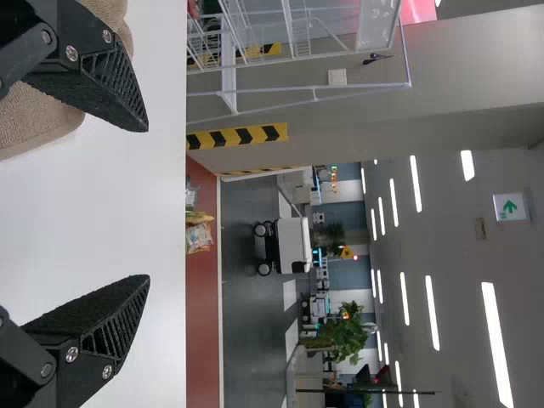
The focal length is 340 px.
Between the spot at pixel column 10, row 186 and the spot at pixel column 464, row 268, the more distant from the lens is the spot at pixel column 464, row 268.
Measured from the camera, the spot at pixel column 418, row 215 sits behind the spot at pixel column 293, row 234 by 1.86 m.
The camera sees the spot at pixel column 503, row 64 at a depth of 2.06 m.
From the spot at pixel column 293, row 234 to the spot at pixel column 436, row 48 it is 2.87 m.
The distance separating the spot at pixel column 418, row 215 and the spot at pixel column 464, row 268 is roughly 2.16 m.
